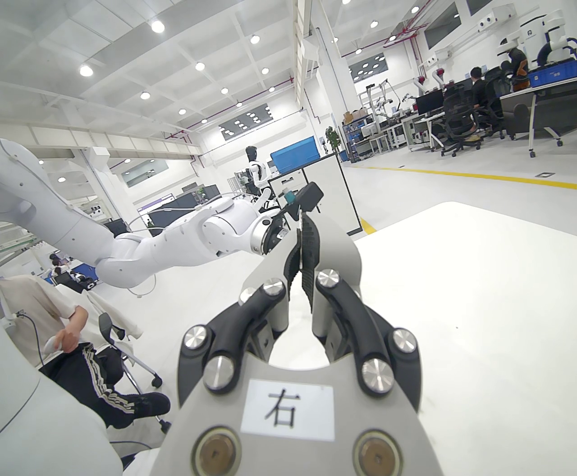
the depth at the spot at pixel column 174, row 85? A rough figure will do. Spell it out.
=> Four hundred fifty-seven centimetres.
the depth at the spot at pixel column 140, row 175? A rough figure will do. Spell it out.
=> Five hundred eighty-seven centimetres.
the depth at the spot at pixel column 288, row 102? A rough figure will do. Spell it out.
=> Six hundred twenty-two centimetres.
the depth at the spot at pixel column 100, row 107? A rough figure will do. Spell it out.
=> Four hundred four centimetres.
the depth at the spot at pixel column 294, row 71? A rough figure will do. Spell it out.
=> Five hundred eighty-seven centimetres.
